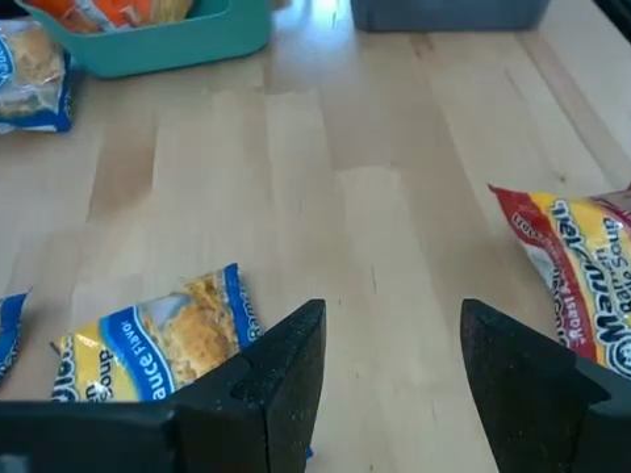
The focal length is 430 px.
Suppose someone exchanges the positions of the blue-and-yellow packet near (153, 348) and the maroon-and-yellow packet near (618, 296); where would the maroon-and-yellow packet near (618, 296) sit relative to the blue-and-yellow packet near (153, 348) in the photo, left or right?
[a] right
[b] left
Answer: b
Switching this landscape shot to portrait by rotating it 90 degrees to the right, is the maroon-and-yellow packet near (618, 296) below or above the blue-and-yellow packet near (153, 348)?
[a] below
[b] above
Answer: a
